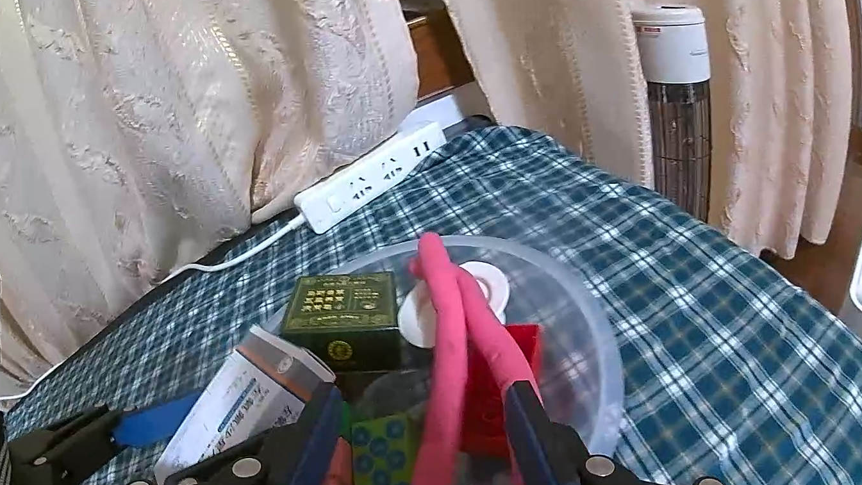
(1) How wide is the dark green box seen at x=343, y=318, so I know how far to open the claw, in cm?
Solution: 6 cm.
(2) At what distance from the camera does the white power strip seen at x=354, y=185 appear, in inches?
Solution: 16 in.
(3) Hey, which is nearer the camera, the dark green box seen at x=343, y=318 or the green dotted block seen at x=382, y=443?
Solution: The green dotted block.
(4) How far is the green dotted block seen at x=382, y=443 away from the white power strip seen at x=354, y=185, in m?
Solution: 0.31 m.
